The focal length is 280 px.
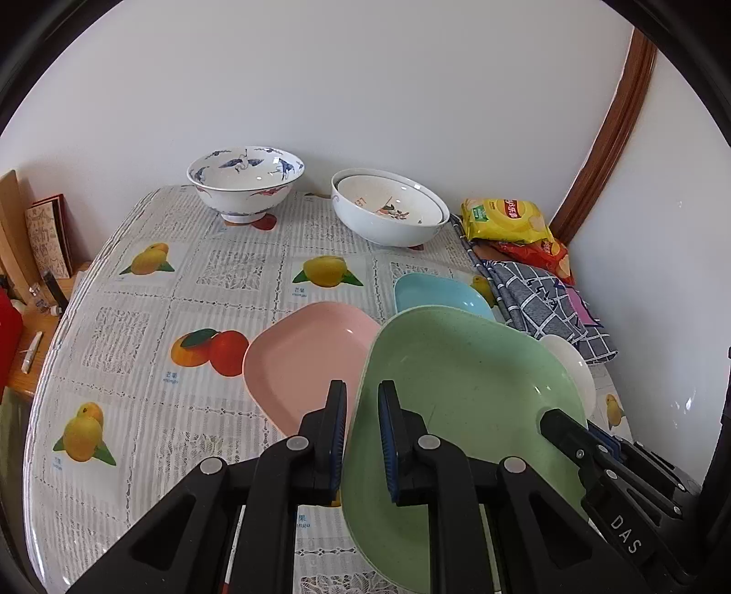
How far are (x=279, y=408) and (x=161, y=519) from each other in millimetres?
188

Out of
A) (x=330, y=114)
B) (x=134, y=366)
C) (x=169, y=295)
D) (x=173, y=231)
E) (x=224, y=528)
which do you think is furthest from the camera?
(x=330, y=114)

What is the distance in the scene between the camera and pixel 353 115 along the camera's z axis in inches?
15.81

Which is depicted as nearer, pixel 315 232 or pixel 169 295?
pixel 169 295

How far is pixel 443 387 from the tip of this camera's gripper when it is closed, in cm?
5.1

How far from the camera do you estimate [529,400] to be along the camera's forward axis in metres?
0.15

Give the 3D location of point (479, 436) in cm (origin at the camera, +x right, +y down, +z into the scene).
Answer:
(6.6, 6.6, 13.7)

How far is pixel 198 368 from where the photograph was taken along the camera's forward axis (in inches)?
9.18

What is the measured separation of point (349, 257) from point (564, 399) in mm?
307

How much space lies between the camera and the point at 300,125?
1.316 ft

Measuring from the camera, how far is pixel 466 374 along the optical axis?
15.8cm

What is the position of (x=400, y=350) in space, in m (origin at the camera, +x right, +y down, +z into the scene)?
(0.021, 0.017, 0.148)

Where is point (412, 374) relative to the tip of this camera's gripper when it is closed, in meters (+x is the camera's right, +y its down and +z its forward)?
(0.028, -0.004, 0.018)

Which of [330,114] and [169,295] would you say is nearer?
[169,295]

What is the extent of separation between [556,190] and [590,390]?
21.54 inches

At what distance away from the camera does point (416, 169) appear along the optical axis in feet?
1.63

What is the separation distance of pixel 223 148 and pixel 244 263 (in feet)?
0.77

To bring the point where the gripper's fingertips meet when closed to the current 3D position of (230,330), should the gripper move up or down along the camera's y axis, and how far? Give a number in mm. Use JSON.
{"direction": "up", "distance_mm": 22}

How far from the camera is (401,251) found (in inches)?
16.78

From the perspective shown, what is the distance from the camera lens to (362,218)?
14.21 inches

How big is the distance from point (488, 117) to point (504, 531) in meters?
0.62

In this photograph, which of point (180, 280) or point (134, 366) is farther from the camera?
point (180, 280)

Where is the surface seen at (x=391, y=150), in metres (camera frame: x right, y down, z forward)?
(0.058, -0.318, 0.462)

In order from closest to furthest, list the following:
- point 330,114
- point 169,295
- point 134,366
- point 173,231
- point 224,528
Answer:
point 224,528 < point 134,366 < point 169,295 < point 173,231 < point 330,114

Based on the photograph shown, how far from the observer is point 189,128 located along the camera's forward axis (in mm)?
351

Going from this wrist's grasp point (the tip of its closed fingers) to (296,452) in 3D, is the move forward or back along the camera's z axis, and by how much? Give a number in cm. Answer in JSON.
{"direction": "back", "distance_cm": 5.8}

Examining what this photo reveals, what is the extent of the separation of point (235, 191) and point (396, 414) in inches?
12.81
